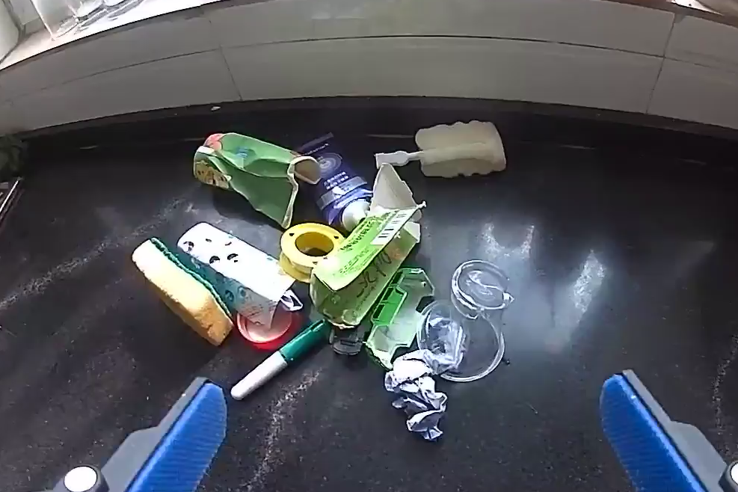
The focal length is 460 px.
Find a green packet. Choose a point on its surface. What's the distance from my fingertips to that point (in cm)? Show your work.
Where the fingertips would meet: pixel (419, 378), depth: about 12.9 cm
Green packet: pixel (351, 277), depth: about 31.9 cm
Forward = object depth - fingertip depth = 31.9 - 12.9 = 19.0 cm
Right of the fingertips: about -4.5 cm
Down from the fingertips: about -1.9 cm
Distance = sqrt(forward^2 + right^2 + down^2) = sqrt(19.0^2 + (-4.5)^2 + (-1.9)^2) = 19.6 cm
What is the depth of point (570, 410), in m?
0.31
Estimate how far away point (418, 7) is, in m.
0.37
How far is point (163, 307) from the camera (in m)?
0.39
